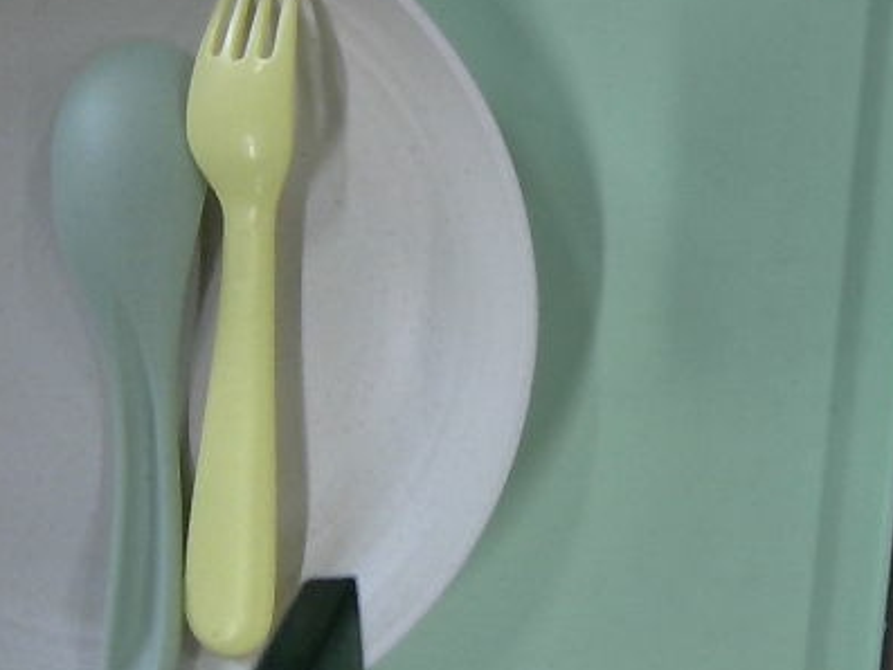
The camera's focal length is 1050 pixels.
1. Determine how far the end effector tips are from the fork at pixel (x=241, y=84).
14.2 cm.
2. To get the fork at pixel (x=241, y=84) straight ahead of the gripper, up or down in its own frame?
Up.
